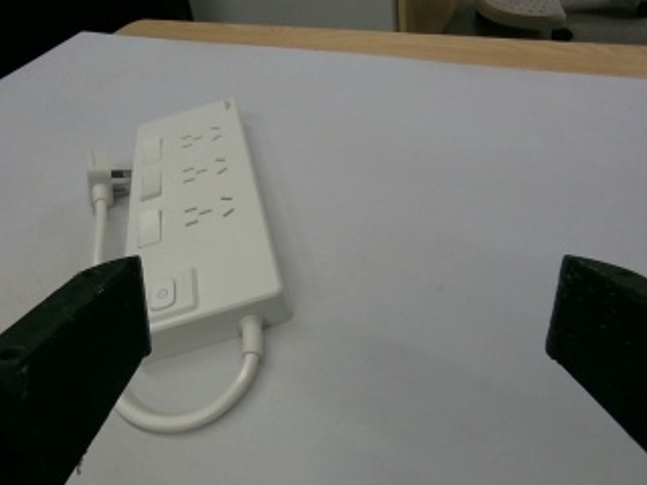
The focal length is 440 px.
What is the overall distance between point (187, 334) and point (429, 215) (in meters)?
0.157

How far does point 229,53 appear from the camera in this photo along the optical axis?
0.483 meters

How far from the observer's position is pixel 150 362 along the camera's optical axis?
0.228 meters

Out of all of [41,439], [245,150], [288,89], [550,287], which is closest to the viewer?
[41,439]

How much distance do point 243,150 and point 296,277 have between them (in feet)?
0.353

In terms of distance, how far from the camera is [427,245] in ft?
0.837

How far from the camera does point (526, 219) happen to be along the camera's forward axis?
0.843 feet

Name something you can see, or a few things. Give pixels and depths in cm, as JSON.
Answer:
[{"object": "strip", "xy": [205, 229], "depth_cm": 25.7}, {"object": "plug", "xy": [102, 178], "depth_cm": 30.7}]

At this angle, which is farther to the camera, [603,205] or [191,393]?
[603,205]

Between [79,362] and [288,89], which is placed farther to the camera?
[288,89]

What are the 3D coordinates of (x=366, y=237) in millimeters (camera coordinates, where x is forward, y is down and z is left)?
(266, -3, -26)

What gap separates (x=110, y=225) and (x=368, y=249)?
190 mm

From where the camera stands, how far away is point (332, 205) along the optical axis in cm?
29.1

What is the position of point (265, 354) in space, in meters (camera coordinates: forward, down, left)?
(0.223, 0.057, 0.029)

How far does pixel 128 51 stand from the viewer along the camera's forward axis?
1.785 ft

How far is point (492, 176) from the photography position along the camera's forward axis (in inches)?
11.24

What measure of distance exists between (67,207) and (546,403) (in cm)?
34.4

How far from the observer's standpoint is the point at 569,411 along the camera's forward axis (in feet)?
0.603
